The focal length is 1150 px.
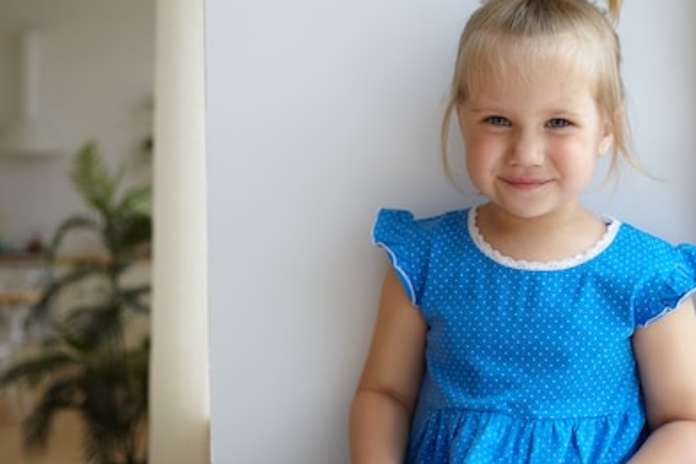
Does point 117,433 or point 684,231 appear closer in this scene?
point 684,231

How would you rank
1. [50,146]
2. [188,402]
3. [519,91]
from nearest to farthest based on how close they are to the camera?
[519,91]
[188,402]
[50,146]

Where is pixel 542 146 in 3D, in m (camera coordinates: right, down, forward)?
(0.21, -0.09, 1.22)

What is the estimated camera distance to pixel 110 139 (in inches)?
350

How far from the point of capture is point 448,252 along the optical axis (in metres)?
1.33

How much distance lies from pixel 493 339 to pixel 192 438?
47.5 inches

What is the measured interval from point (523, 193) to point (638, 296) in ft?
0.58

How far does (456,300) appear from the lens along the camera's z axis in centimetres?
131

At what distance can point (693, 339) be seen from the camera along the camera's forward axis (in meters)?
1.28

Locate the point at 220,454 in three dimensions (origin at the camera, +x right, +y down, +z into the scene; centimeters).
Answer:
(-16, 28, 145)

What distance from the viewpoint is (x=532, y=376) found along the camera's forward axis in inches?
49.8

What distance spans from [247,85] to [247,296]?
0.86 ft

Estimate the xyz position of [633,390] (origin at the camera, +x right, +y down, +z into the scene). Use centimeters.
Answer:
(32, 18, 128)

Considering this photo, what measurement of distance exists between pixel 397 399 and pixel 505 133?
0.35 meters

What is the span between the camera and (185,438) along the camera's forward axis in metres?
2.34

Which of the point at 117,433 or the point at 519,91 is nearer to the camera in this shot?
the point at 519,91

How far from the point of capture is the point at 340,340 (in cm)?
144

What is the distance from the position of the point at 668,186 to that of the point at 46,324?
24.9ft

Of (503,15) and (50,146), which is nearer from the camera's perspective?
(503,15)

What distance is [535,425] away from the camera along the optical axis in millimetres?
1251

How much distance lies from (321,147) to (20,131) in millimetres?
7624

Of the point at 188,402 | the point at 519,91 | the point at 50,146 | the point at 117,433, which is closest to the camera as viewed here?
the point at 519,91

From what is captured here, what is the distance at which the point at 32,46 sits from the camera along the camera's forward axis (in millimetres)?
8761
